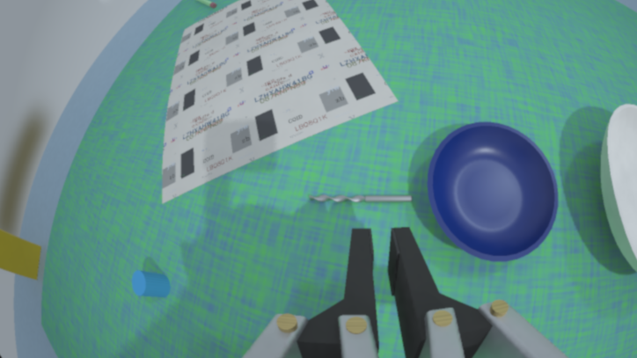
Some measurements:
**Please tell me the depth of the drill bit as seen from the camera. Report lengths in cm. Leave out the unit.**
14.8

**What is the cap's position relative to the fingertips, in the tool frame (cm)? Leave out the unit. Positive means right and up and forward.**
-14.9, -5.7, 1.1

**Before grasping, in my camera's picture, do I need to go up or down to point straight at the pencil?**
up

